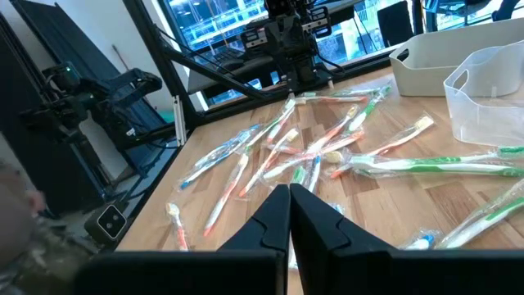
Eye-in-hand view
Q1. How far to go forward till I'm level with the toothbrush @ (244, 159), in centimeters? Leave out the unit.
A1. 36.9

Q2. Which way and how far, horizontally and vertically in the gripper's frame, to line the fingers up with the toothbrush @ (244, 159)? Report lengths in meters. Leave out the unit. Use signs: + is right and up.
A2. (-0.055, -0.145)

